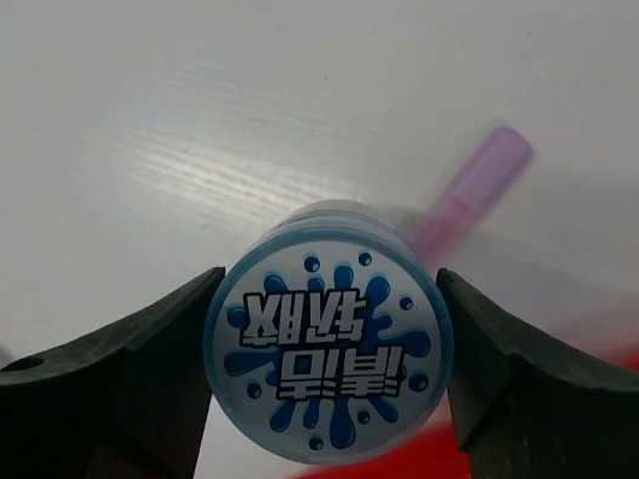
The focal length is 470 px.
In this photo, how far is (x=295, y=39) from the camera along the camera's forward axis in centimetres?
24.8

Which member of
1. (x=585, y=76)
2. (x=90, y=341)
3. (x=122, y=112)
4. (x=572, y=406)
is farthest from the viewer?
(x=122, y=112)

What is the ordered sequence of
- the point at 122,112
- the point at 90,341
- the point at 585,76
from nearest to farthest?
the point at 90,341, the point at 585,76, the point at 122,112

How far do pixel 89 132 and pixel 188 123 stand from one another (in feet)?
0.192

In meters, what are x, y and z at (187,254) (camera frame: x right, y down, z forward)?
(-0.073, 0.008, 0.266)

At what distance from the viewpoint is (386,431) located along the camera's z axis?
0.386 ft

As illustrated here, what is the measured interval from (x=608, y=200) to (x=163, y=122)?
239 millimetres

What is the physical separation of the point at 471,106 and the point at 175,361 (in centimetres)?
19.5

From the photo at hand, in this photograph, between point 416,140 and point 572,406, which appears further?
point 416,140

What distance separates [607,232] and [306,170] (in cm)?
15.8

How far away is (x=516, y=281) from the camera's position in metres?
0.238

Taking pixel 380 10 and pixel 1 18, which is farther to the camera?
pixel 1 18

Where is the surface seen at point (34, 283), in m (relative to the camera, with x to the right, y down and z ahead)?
(-0.165, 0.025, 0.283)

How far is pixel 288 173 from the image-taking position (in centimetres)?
25.4

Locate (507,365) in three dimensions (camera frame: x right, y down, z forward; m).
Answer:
(0.031, 0.021, 0.078)

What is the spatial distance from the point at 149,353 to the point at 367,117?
0.184m

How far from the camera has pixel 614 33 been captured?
222 mm

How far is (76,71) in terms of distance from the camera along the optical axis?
10.63 inches

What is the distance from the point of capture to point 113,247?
0.897 ft

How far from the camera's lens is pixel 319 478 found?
243 mm

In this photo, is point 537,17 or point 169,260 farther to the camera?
point 169,260

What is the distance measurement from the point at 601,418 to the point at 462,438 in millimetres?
66

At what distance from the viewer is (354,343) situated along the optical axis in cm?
11.4
